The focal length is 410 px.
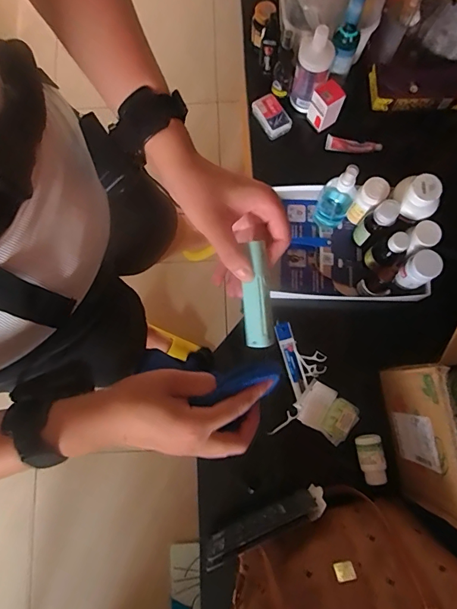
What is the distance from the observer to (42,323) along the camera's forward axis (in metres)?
0.362

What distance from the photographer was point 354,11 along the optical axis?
0.643 meters

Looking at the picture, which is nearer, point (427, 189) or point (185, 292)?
point (427, 189)

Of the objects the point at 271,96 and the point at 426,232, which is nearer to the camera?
the point at 426,232

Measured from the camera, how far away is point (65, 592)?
1132 millimetres

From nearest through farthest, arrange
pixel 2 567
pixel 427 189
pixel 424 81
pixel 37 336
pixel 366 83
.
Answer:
pixel 37 336 < pixel 427 189 < pixel 424 81 < pixel 366 83 < pixel 2 567

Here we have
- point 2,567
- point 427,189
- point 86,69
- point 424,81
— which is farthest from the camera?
point 2,567

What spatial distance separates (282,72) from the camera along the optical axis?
738 mm

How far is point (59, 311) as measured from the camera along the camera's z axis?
36.9 centimetres

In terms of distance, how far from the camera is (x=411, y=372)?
0.583m

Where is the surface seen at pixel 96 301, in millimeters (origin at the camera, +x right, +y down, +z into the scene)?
(-152, -3, 469)

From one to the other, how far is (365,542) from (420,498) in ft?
0.363

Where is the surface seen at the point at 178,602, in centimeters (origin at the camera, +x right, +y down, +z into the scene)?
(-13.4, 79.4, 108.5)

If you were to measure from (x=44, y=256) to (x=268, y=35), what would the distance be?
2.079 feet

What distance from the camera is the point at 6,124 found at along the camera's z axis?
306mm

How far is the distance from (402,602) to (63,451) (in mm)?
436

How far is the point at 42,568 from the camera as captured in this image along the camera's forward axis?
45.33 inches

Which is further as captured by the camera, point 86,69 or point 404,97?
point 404,97

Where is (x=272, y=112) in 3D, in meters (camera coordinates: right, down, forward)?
(0.085, -0.367, 0.780)

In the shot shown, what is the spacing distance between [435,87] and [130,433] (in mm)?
792

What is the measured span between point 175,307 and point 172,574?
2.462ft

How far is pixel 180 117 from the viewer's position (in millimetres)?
335

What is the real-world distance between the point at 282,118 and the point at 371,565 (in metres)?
0.741
